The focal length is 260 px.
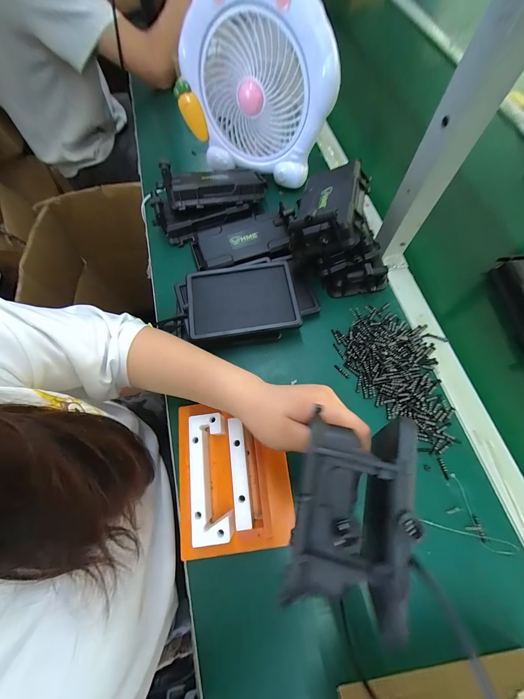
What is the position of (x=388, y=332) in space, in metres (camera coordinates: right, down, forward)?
(0.197, -0.026, 0.407)

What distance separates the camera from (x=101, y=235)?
858mm

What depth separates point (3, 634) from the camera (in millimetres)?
146

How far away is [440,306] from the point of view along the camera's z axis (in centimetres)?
74.9

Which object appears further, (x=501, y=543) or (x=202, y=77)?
(x=202, y=77)

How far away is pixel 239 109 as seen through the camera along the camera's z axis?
0.449 m

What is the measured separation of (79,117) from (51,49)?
15.9 centimetres

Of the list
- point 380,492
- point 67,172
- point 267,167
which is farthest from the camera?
point 67,172

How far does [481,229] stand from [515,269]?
24.2 centimetres

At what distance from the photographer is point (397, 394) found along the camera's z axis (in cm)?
37.3

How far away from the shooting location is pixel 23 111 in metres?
0.750

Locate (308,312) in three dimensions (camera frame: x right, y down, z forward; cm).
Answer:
(7.3, -5.8, 41.2)

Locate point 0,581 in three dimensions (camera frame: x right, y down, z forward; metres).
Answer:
(-0.151, 0.134, 0.152)

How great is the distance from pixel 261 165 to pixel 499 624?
2.454 ft

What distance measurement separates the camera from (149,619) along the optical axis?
0.246 metres

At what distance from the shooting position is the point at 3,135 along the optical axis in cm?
123.7

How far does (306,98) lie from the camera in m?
0.398

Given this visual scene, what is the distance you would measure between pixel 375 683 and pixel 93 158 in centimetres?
134.1

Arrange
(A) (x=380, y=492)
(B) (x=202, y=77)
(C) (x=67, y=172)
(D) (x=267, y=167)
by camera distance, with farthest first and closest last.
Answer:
(C) (x=67, y=172) → (D) (x=267, y=167) → (B) (x=202, y=77) → (A) (x=380, y=492)

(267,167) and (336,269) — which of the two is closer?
(336,269)

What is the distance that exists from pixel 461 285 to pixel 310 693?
827 mm

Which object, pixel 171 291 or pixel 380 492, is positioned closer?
pixel 380 492

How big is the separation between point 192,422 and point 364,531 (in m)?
0.234
